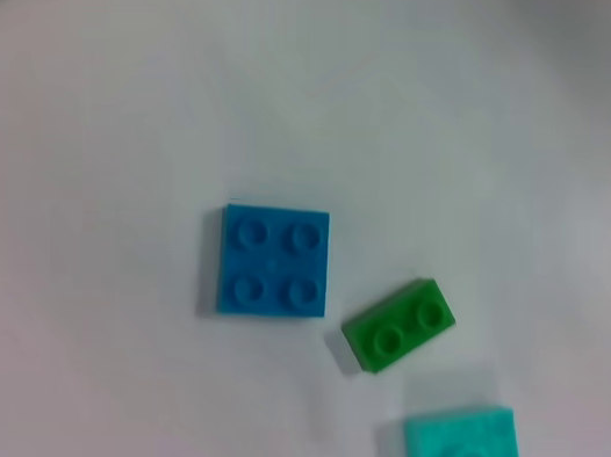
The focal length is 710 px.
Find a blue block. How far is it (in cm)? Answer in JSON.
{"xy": [273, 259], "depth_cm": 20.6}
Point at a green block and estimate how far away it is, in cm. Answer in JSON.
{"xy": [399, 325], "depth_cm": 21.2}
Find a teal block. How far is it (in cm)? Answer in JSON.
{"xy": [460, 435], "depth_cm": 21.8}
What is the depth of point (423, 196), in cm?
22.8
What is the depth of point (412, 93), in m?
0.232
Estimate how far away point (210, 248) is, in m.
0.209
